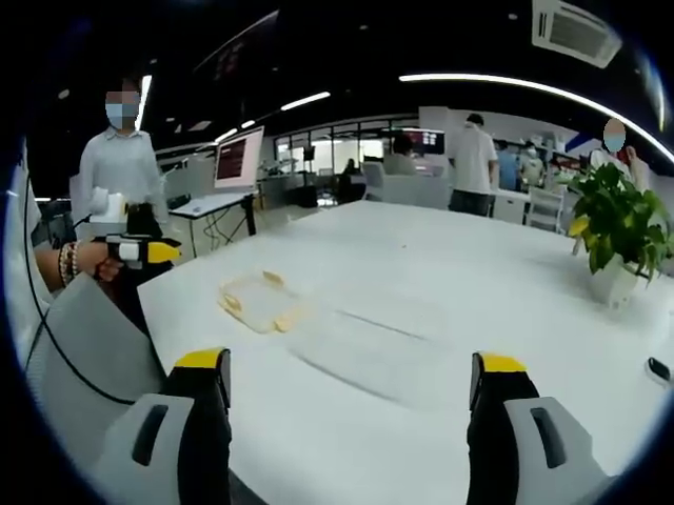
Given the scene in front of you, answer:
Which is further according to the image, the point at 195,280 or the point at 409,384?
the point at 195,280

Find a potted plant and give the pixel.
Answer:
(616,237)

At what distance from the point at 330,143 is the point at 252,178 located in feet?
15.746

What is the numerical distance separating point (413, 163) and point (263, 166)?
13.708 feet

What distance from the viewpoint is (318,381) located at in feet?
0.737

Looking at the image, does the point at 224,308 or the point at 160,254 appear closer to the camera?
the point at 160,254

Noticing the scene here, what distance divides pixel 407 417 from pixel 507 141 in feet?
17.172

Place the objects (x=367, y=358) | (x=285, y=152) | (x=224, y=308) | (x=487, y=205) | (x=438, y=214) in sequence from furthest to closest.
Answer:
(x=285, y=152) > (x=487, y=205) > (x=438, y=214) > (x=224, y=308) > (x=367, y=358)

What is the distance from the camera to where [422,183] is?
4.559ft

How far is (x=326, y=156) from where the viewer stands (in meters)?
5.011

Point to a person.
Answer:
[121,163]

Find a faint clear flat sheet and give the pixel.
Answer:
(374, 342)

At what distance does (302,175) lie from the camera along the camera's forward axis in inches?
194.48

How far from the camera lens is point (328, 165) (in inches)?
198.16

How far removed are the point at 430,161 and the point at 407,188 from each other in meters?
2.124

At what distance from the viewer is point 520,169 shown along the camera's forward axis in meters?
3.256

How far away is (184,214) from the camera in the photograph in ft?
1.895

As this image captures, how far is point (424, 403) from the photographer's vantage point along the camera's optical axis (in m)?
0.187

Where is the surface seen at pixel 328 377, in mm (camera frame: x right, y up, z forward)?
(-20, -142, 231)

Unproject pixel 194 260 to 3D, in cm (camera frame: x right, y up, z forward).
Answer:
(-45.7, -1.5, 56.3)
